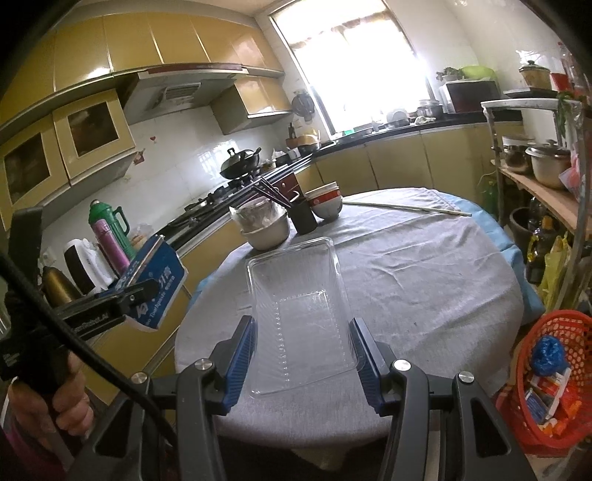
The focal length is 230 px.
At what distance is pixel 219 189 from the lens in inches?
48.30

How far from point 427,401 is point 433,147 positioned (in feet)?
5.456

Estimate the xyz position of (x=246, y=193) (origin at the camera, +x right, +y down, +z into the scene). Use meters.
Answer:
(-0.261, -0.331, 1.068)

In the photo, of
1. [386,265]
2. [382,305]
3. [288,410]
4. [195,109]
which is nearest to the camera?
[288,410]

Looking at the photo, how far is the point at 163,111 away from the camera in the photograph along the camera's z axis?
1.104 meters

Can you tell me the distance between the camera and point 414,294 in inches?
13.19

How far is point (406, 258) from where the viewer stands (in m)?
0.419

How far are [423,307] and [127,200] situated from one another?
4.754ft

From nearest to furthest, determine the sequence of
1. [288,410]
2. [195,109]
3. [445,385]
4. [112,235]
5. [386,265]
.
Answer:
[445,385] → [288,410] → [386,265] → [112,235] → [195,109]

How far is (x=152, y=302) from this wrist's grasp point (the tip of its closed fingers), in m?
0.155

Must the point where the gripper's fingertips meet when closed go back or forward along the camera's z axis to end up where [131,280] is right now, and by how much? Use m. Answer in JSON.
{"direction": "forward", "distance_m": 0.040}

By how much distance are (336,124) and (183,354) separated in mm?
2328

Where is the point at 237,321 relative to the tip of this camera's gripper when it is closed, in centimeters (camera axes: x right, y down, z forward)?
(-13.7, 9.7, 34.5)

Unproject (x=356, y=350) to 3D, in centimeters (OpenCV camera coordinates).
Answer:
(2.7, 4.2, 9.8)

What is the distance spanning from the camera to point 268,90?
65.46 inches

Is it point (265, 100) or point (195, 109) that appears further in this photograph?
point (265, 100)

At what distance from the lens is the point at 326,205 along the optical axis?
0.703m

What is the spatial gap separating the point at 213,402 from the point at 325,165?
5.958 ft

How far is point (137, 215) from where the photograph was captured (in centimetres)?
107.6

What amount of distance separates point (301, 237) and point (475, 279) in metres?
0.528

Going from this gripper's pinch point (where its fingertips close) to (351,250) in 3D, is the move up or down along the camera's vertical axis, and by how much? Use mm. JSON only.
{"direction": "up", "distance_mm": 61}

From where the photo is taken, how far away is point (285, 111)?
6.156ft

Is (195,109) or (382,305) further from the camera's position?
(195,109)

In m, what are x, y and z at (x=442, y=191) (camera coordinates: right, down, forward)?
(1.035, -0.499, 1.353)

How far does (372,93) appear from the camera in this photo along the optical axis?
1.638 meters

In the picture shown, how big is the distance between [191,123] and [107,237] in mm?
1269

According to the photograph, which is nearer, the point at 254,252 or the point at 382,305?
the point at 382,305
